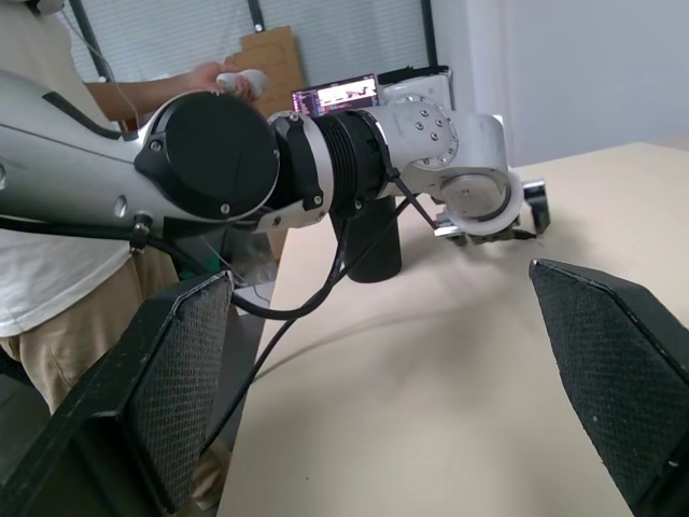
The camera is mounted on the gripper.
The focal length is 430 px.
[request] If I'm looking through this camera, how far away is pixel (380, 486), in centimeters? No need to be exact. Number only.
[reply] 24
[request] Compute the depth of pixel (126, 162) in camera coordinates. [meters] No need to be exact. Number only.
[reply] 0.20
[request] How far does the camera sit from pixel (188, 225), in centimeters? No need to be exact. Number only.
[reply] 22
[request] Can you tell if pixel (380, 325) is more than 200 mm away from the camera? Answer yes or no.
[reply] yes
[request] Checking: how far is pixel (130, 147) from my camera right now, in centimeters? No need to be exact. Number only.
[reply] 20
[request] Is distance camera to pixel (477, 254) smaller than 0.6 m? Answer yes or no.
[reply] yes
